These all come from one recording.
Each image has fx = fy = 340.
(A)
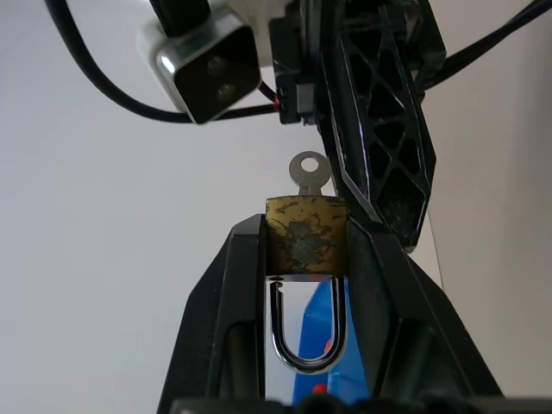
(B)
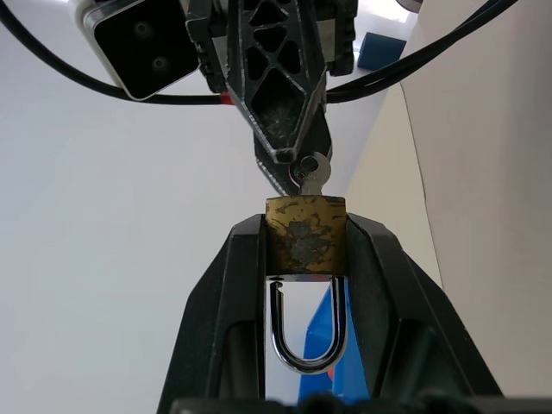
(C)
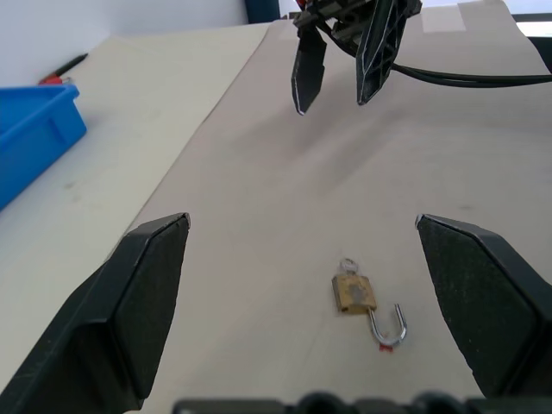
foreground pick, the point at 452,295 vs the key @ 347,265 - The point at 452,295.
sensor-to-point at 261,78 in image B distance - 88 mm.
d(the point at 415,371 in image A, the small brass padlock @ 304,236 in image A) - 42 mm.
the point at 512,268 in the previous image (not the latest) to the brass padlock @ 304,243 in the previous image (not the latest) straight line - 236 mm.
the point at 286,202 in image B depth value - 94 mm.
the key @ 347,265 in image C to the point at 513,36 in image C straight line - 438 mm.
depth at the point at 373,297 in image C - 209 mm.
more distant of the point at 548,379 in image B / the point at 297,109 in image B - The point at 548,379 in image B.
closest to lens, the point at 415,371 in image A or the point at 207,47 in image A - The point at 415,371 in image A.
